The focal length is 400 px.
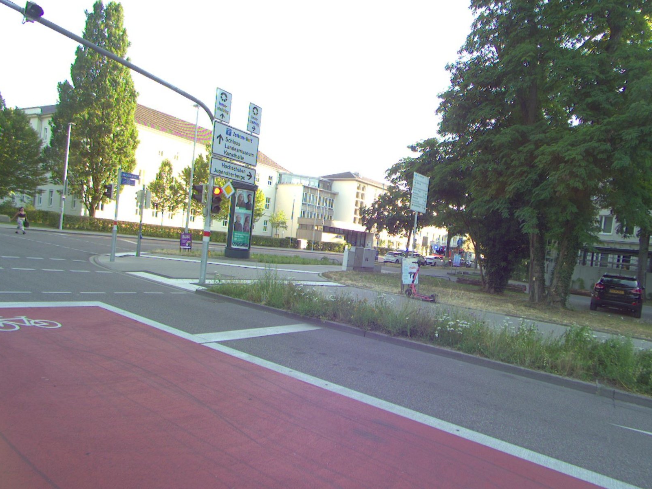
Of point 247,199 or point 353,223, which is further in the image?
point 353,223

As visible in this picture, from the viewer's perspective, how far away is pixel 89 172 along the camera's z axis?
38.4m

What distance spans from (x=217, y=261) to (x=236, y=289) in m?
11.8

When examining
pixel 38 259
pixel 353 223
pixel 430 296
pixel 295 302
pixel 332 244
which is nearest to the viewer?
pixel 295 302

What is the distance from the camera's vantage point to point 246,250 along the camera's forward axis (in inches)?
970

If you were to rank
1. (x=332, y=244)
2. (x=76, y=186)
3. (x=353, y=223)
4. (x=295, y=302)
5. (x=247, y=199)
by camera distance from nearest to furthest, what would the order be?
(x=295, y=302), (x=247, y=199), (x=76, y=186), (x=332, y=244), (x=353, y=223)

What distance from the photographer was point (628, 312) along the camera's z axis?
17.8 m

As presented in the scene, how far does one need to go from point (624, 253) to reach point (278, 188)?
57.1 metres

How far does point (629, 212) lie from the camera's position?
12105 millimetres

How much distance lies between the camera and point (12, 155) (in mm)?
38982

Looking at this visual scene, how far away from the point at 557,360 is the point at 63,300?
8.94m

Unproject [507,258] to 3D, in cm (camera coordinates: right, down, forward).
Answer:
(933, 69, 2000)

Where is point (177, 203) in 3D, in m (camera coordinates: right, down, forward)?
(-16.87, -4.44, 47.19)

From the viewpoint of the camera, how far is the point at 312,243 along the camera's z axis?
59.4m

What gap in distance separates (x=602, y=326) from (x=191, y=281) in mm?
12363

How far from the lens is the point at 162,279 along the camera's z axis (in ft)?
43.0

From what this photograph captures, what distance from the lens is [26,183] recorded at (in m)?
40.3

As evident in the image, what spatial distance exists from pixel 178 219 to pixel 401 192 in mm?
36967

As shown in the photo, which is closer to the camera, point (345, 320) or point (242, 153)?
point (345, 320)

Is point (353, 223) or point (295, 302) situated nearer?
point (295, 302)

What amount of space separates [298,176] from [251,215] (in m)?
54.9

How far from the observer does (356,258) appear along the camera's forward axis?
23164 mm

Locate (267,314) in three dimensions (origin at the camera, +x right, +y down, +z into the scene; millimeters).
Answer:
(-1315, 1558, 9291)
